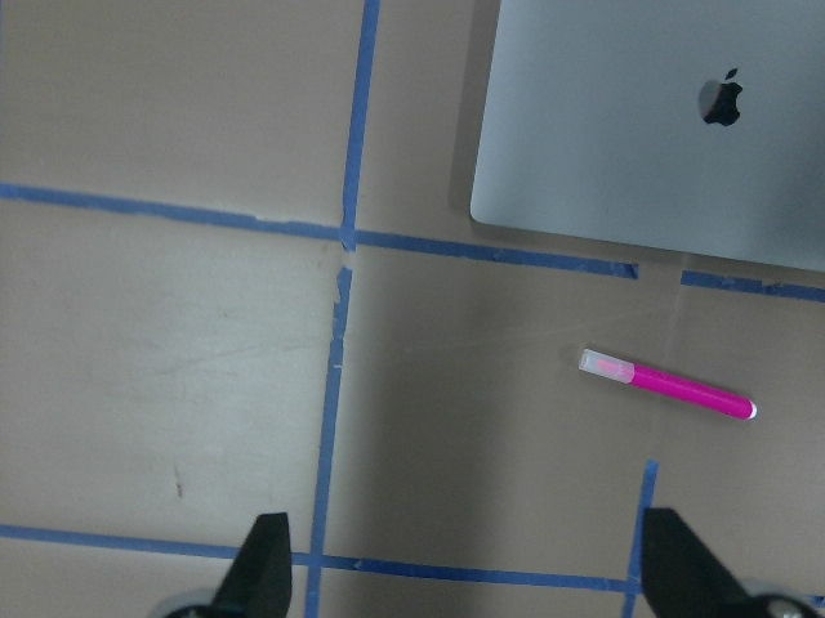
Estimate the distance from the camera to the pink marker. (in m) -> 0.431 m
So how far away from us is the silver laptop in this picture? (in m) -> 0.402 m
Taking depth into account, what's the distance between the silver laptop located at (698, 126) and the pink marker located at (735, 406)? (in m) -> 0.200 m
